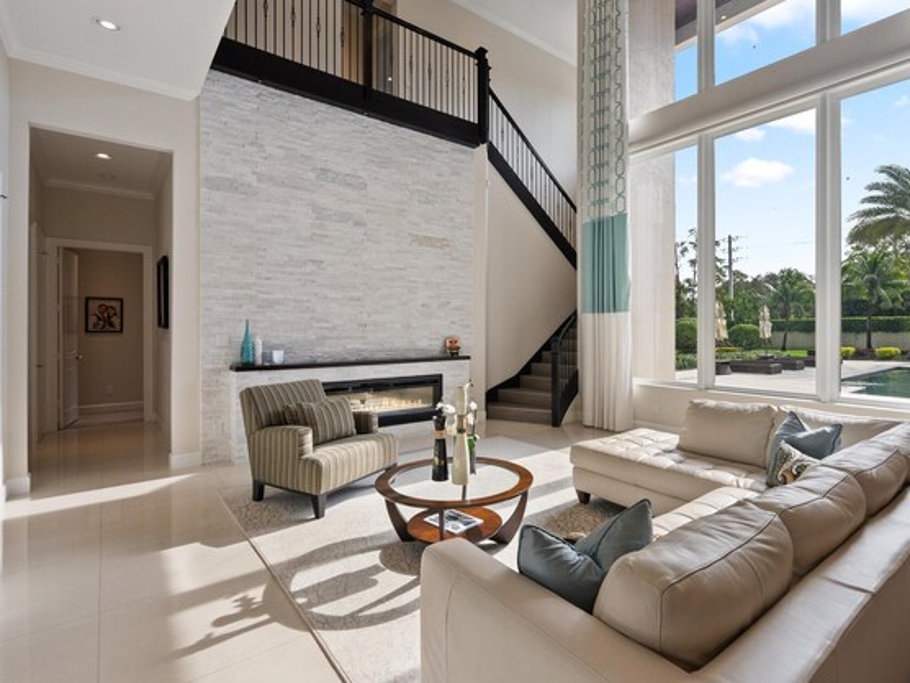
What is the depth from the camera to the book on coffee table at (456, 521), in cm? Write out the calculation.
Edge pixels: (424, 519), (482, 523)
Actual size across the line of sight ≈ 34.6 cm
Apparent size = sqrt((482 - 424)^2 + (523 - 519)^2) = 58 px
Focal length ≈ 500 px
Depth = focal length * actual size / apparent size = 500 * 34.6 / 58 = 298.3 cm
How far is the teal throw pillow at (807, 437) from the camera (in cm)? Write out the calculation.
Edge pixels: (771, 438), (840, 438)
Actual size across the line of sight ≈ 36.6 cm
Apparent size = 840 - 771 = 69 px
Depth = focal length * actual size / apparent size = 500 * 36.6 / 69 = 265.2 cm
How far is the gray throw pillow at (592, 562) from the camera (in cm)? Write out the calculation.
Edge pixels: (518, 540), (652, 540)
Actual size across the line of sight ≈ 34.4 cm
Apparent size = 652 - 518 = 134 px
Depth = focal length * actual size / apparent size = 500 * 34.4 / 134 = 128.4 cm
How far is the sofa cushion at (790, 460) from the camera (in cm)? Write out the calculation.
Edge pixels: (790, 445), (768, 485)
Actual size across the line of sight ≈ 23.1 cm
Apparent size = sqrt((790 - 768)^2 + (485 - 445)^2) = 46 px
Depth = focal length * actual size / apparent size = 500 * 23.1 / 46 = 251.1 cm
